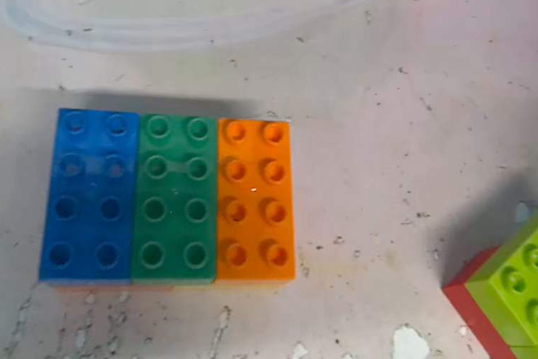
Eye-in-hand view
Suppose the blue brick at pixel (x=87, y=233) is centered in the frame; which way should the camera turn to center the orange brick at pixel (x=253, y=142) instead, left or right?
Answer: Right
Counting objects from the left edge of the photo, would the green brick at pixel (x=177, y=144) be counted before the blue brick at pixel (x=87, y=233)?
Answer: No
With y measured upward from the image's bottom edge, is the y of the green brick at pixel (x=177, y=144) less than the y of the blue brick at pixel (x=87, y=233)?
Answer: No
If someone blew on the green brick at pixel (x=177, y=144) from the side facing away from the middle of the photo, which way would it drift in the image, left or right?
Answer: Right
